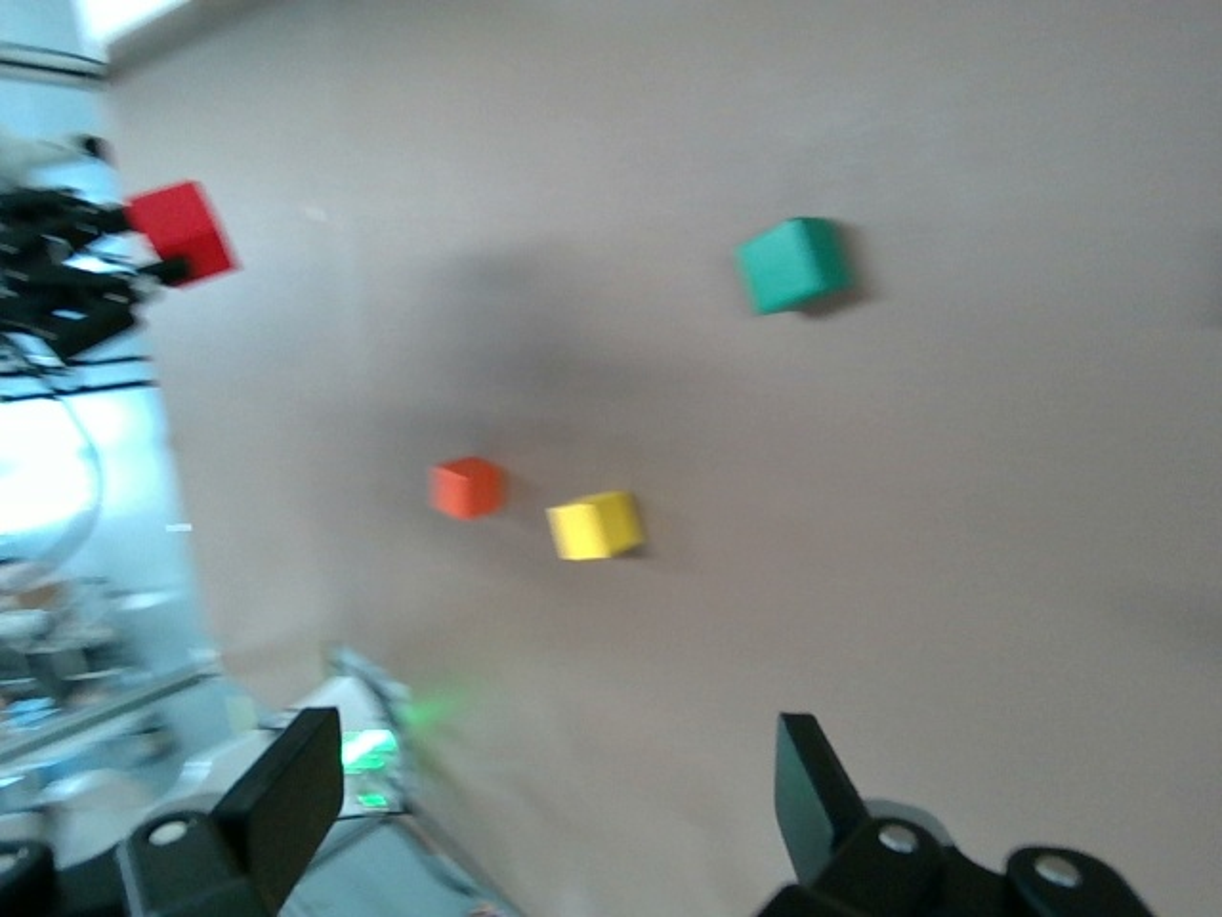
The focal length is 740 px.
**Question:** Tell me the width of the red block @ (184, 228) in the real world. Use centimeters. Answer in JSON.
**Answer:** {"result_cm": 4.9}

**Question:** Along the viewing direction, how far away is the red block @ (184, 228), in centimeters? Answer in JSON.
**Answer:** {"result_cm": 53.0}

